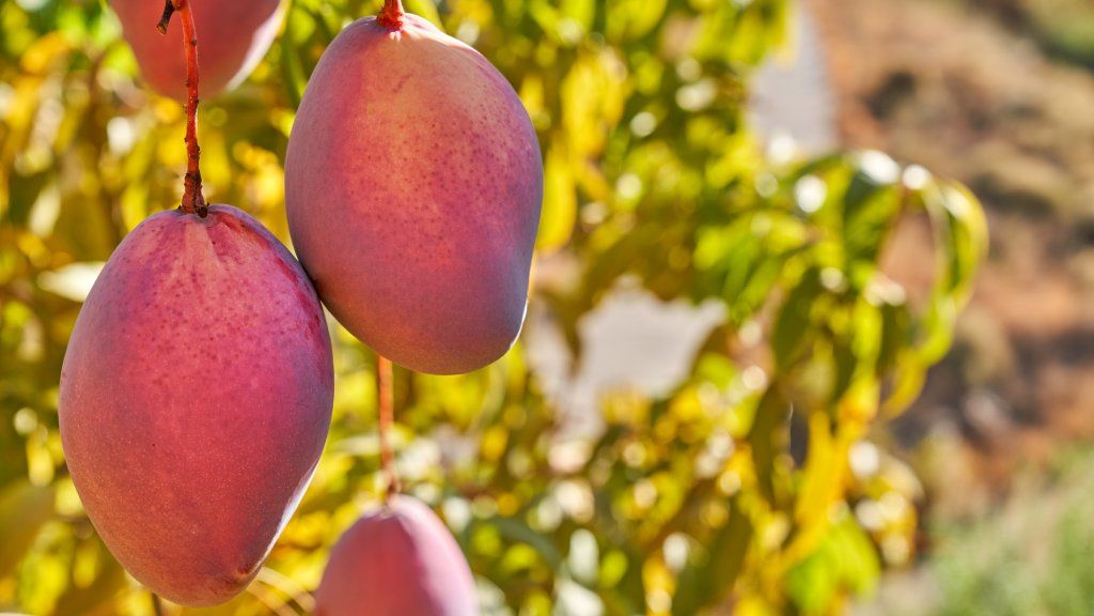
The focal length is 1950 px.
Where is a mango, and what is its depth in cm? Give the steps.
Pixel: (197, 399)
Edges: (181, 603), (211, 209)
Apparent size = sqrt((211 - 181)**2 + (603 - 209)**2) = 395 px
Actual size ~ 12.0 cm
Distance = focal length * actual size / apparent size = 1950 * 12.0 / 395 = 59.2 cm
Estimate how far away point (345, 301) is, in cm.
61.9
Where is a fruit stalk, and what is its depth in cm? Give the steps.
Pixel: (386, 424)
Edges: (380, 355), (386, 499)
Apparent size = sqrt((386 - 380)**2 + (499 - 355)**2) = 144 px
Actual size ~ 5.3 cm
Distance = focal length * actual size / apparent size = 1950 * 5.3 / 144 = 71.8 cm
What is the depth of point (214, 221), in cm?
60.3
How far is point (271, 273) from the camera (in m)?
0.60
